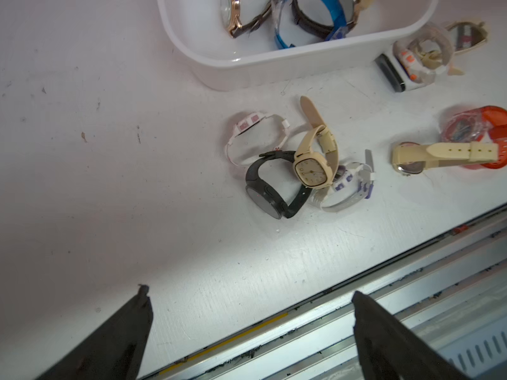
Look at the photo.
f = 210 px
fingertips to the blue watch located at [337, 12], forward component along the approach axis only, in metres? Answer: Approximately 0.211 metres.
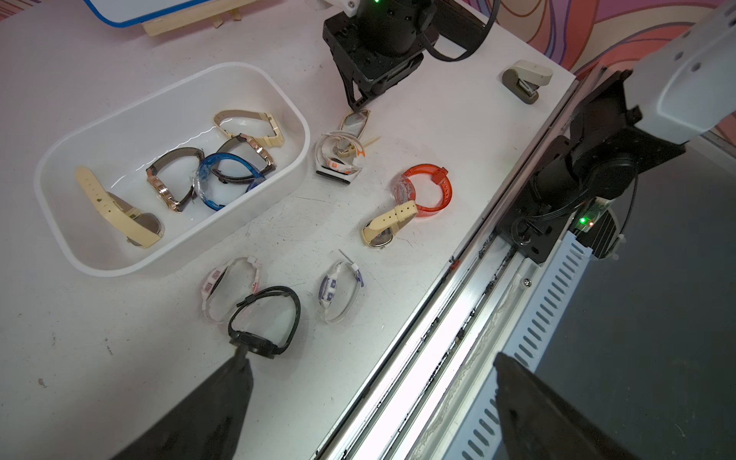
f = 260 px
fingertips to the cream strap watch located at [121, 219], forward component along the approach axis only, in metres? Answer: Approximately 0.165 metres.
